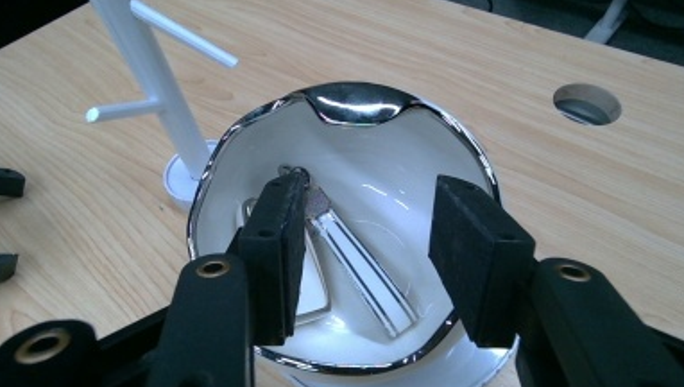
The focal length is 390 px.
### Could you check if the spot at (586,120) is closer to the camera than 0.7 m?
Yes

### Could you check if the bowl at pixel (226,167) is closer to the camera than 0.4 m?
Yes

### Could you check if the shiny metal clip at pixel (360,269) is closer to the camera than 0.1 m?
No

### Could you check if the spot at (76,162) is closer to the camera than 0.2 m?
No

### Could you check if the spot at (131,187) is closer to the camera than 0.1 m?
No

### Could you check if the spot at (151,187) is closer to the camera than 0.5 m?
Yes

